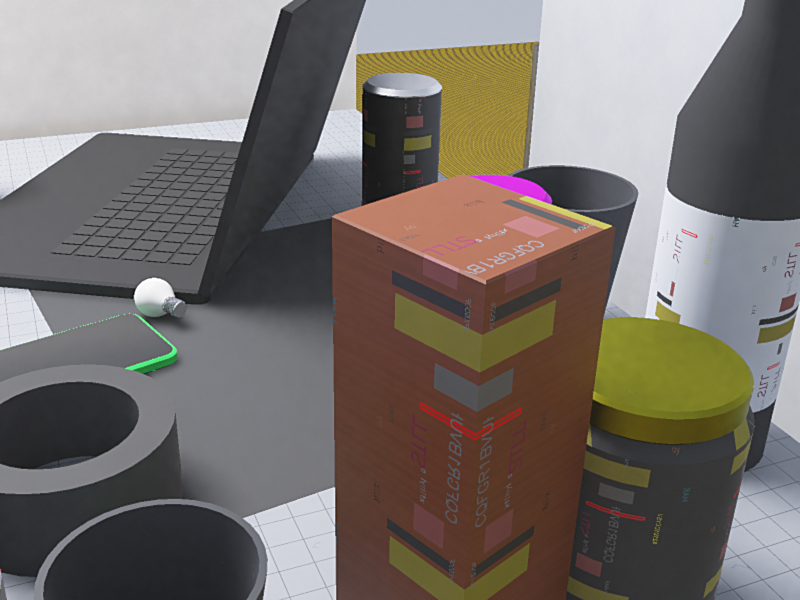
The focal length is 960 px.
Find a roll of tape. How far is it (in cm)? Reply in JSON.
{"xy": [72, 429], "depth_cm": 51.6}
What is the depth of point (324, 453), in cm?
53.2
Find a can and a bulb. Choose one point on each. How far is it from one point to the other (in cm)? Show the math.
Can: at (399, 134), depth ≈ 77.8 cm
Bulb: at (158, 299), depth ≈ 65.4 cm
Difference in the image plane ≈ 21.3 cm
Depth difference = 77.8 − 65.4 = 12.4 cm
Distance = √(difference in the image plane² + depth difference²) = √(21.3² + 12.4²) = 24.6 cm
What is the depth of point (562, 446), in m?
0.352
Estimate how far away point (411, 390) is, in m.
0.325
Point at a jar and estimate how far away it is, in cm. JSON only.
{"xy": [660, 463], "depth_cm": 35.9}
